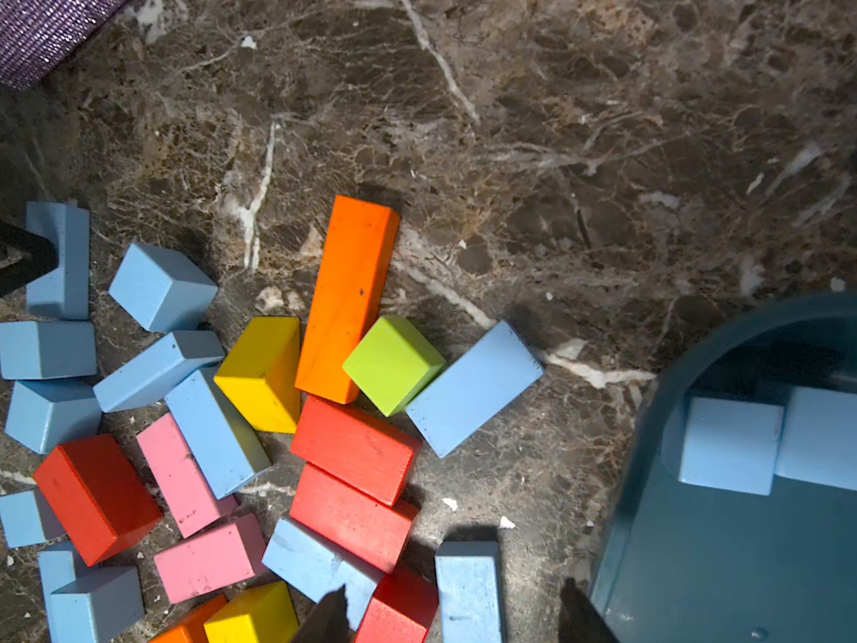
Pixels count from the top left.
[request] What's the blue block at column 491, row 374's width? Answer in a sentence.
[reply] Width-wise, the blue block at column 491, row 374 comes in at 2.8cm.
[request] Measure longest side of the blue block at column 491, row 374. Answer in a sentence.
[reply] The longest side of the blue block at column 491, row 374 is approximately 5.9cm.
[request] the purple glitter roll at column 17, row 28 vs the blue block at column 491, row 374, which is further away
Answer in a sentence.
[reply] In terms of distance to the camera, between the purple glitter roll at column 17, row 28 and the blue block at column 491, row 374 the larger belongs to the purple glitter roll.
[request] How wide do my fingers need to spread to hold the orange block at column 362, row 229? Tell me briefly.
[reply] The orange block at column 362, row 229 measures 3.2cm across.
